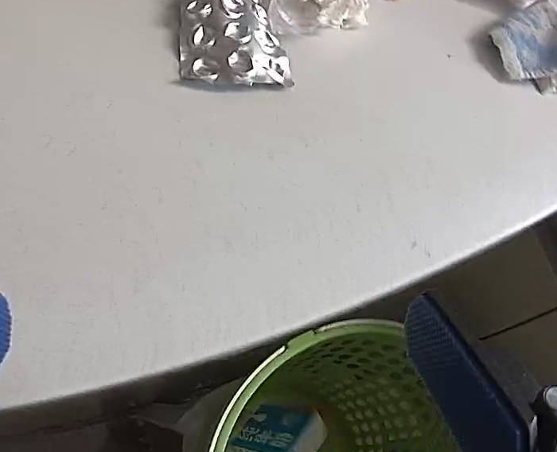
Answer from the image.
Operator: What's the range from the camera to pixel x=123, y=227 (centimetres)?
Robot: 22.2 centimetres
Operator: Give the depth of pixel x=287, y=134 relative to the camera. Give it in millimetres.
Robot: 270 millimetres
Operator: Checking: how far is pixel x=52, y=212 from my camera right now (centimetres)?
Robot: 21.4 centimetres
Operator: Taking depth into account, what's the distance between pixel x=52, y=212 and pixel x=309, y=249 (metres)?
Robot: 0.126 metres
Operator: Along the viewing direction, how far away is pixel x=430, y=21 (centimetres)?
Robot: 35.8 centimetres
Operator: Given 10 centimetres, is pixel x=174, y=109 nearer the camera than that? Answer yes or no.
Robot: No
